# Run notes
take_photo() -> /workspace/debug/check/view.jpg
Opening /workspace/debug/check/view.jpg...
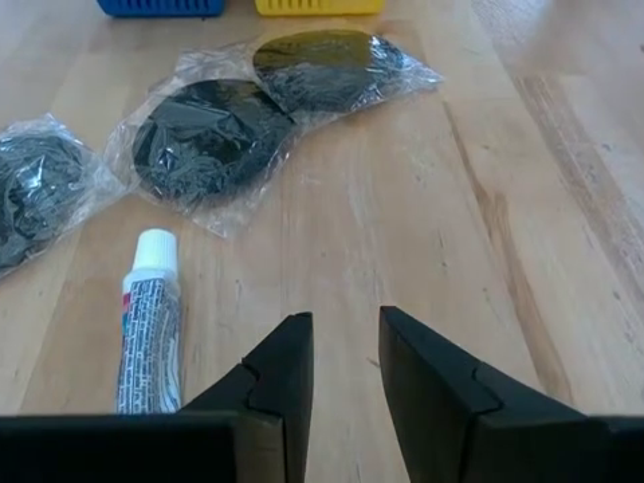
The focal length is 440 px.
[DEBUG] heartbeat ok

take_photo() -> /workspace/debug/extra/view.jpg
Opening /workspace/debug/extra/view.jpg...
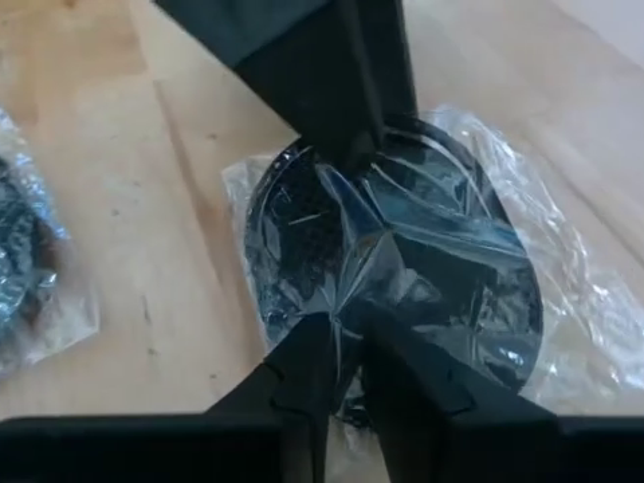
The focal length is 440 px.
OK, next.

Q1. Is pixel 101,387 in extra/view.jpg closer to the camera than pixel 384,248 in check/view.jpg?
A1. Yes.

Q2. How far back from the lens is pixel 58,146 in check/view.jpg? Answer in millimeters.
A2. 220

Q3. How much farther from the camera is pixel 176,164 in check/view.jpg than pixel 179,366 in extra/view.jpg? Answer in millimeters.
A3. 107

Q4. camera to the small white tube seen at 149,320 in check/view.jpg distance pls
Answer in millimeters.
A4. 144

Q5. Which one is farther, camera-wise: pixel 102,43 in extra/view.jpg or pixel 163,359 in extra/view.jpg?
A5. pixel 102,43 in extra/view.jpg

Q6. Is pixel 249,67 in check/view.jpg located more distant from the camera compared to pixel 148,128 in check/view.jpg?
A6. Yes.

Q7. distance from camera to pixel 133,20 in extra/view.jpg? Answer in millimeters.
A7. 192

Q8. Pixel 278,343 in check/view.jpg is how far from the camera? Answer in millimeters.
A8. 83

